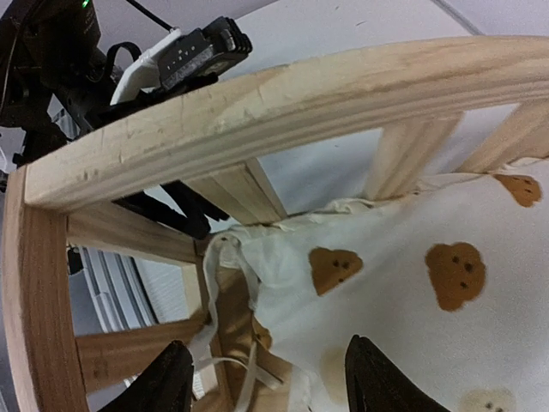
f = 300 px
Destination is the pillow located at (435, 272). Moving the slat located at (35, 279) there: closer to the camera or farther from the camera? Farther
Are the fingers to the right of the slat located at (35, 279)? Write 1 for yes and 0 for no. 1
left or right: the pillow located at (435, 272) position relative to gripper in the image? Right
